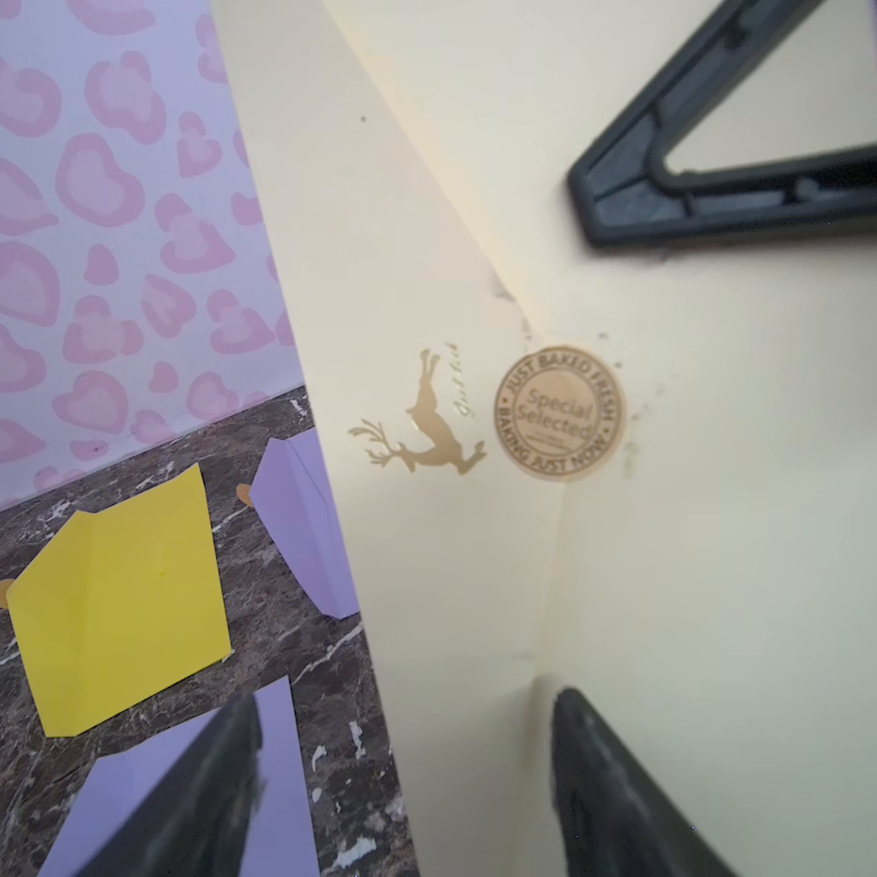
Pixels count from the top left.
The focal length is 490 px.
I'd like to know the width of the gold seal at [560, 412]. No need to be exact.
24 millimetres
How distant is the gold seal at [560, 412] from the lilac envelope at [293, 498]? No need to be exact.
376 millimetres
